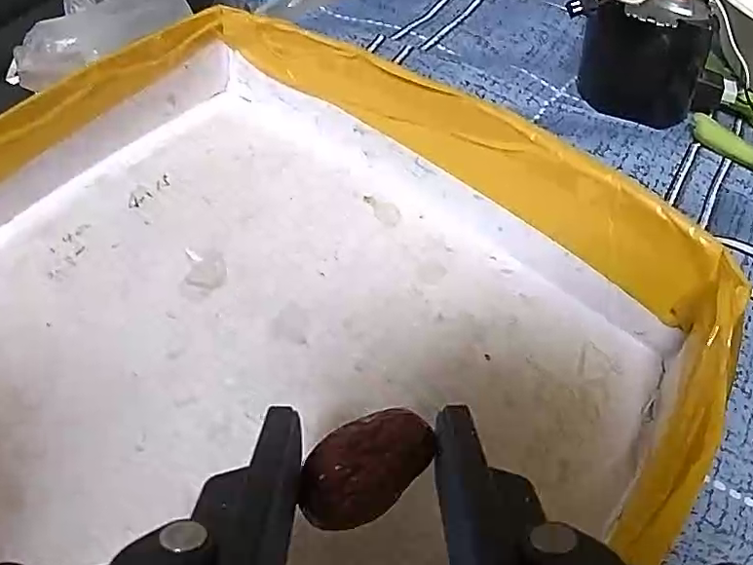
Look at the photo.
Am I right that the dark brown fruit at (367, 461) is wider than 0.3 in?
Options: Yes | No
Yes
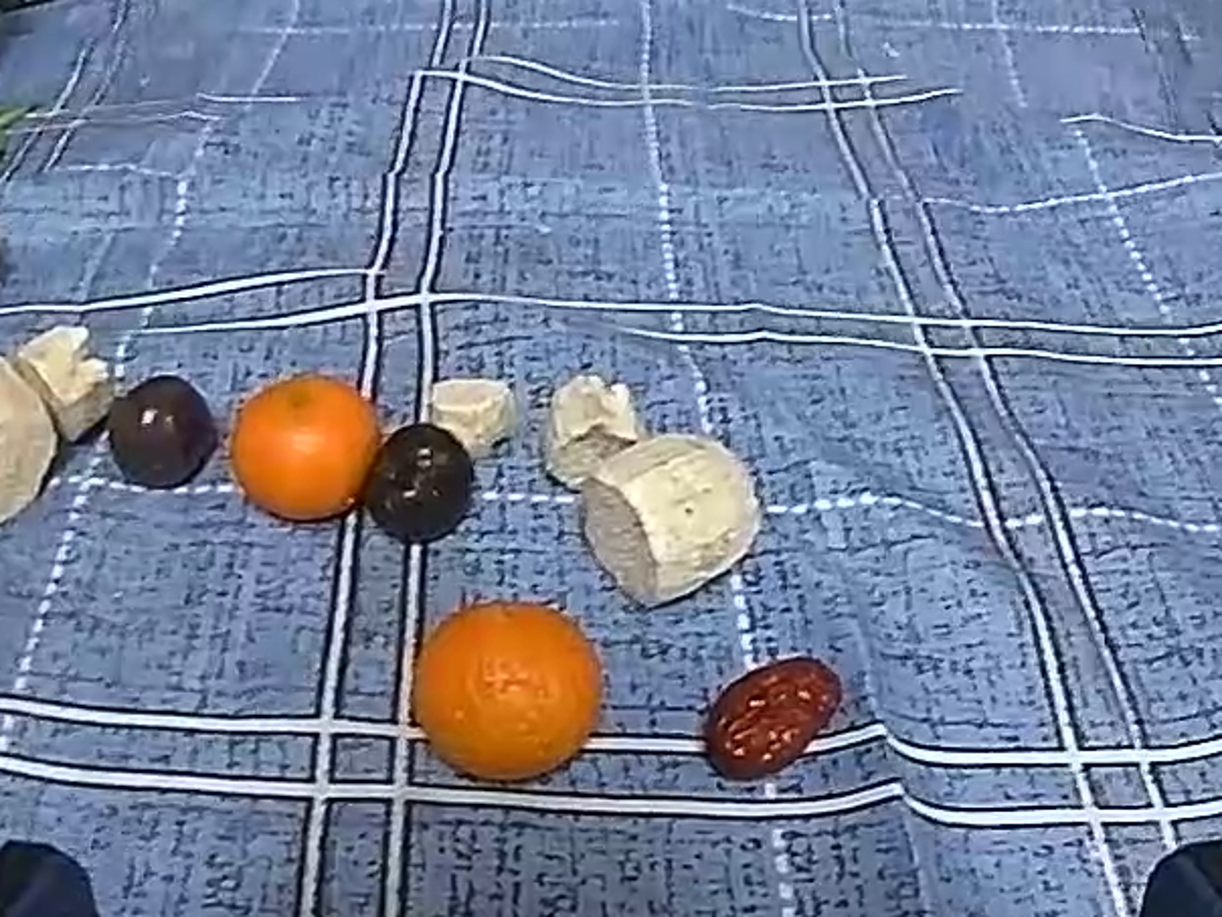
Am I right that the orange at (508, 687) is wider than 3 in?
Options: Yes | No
No
